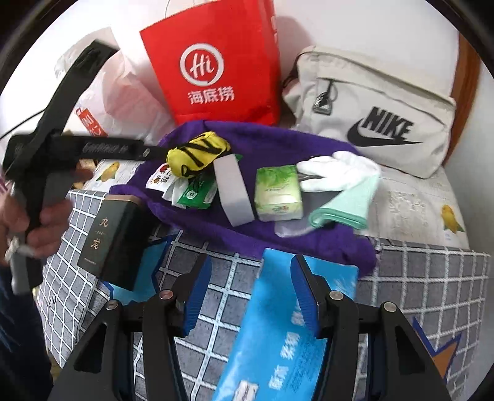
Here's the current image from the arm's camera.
Prompt: The white glove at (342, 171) stays where it is. Does the white block at (234, 198) need to be moved left or right to reach it?
Response: right

Prompt: Is the white block at (234, 198) too wide to go between the gripper's fingers at their full opening of 5cm?
Response: nope

Prompt: With respect to the white glove, where is the blue tissue pack at (275, 361) in depth from the camera: closer or farther?
Response: closer

